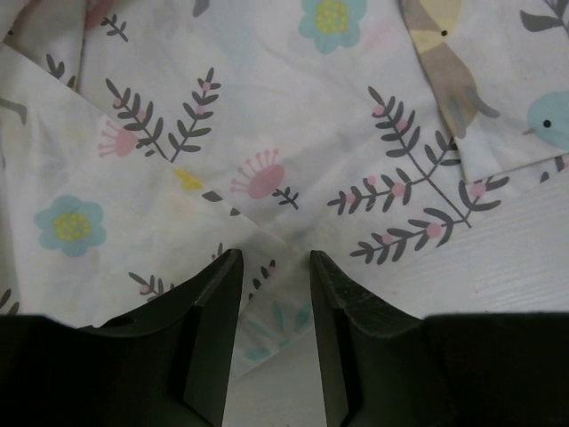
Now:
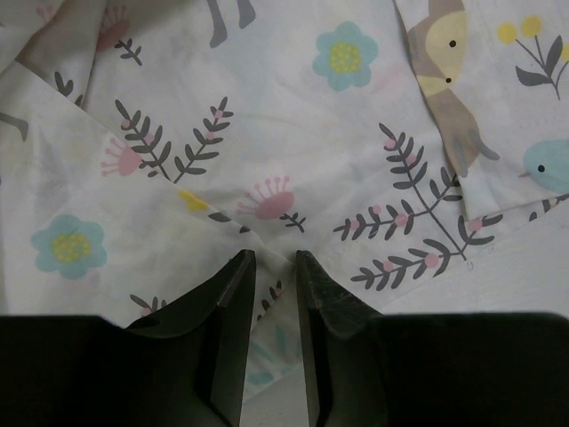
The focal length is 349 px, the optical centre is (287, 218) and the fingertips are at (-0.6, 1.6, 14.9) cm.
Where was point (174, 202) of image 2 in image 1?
[170, 181]
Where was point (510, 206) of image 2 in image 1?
[514, 167]
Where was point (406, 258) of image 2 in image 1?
[406, 229]
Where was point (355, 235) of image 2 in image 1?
[351, 208]
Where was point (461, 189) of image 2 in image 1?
[459, 151]
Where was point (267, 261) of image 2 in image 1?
[259, 242]
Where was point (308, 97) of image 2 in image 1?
[294, 62]
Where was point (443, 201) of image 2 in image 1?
[440, 166]
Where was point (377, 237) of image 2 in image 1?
[375, 210]
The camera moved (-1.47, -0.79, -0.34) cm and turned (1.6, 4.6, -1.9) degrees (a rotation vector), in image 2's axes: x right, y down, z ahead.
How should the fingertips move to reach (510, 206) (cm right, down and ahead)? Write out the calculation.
Same point in image 1: (514, 167)
Lens distortion: small
With the camera's turn undone = (514, 167) rotated by (-1.6, -4.6, 1.9) degrees = (477, 186)
Parallax in x = 477 - 510 = -33 px
Pixels from centre = 477 - 287 = 190 px
Depth = (focal length × move right - pixels from centre × move ahead) / parallax = (349 × (-1.47) - 190 × (-0.34)) / (-33) = (-513.03 - (-64.6)) / (-33) = -448.43 / (-33) = 13.6 cm
Right of the camera = (x - centre x) × depth / focal length = (510 - 287) × 13.6 / 349 = 8.7 cm
Down from the camera = (y - centre y) × depth / focal length = (206 - 218) × 13.6 / 349 = -0.5 cm
From the fingertips = (right, down, depth) - fingertips = (8.7, -0.5, 13.6) - (-0.6, 1.6, 14.9) = (9.3, -2.1, -1.3) cm
Would the fingertips close on that exact spot? no
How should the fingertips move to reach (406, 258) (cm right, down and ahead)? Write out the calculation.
Same point in image 1: (406, 229)
Lens distortion: small
With the camera's turn undone = (406, 229) rotated by (-1.6, -4.6, 1.9) degrees = (375, 242)
Parallax in x = 375 - 406 = -31 px
Pixels from centre = 375 - 287 = 88 px
Depth = (focal length × move right - pixels from centre × move ahead) / parallax = (349 × (-1.47) - 88 × (-0.34)) / (-31) = (-513.03 - (-29.92)) / (-31) = -483.11 / (-31) = 15.6 cm
Right of the camera = (x - centre x) × depth / focal length = (406 - 287) × 15.6 / 349 = 5.3 cm
Down from the camera = (y - centre y) × depth / focal length = (258 - 218) × 15.6 / 349 = 1.8 cm
From the fingertips = (right, down, depth) - fingertips = (5.3, 1.8, 15.6) - (-0.6, 1.6, 14.9) = (5.9, 0.2, 0.7) cm
Would the fingertips close on that exact spot? no
